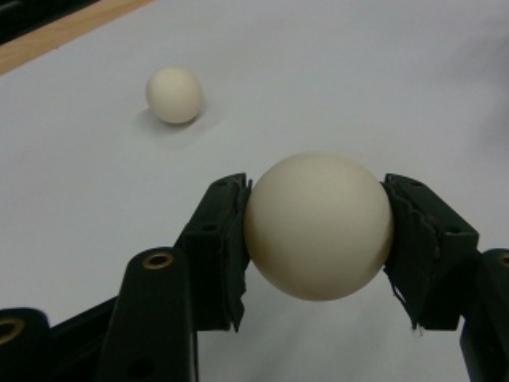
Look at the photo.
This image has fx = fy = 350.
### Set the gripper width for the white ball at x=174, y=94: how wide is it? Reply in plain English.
The true width of the white ball at x=174, y=94 is 3.6 centimetres.

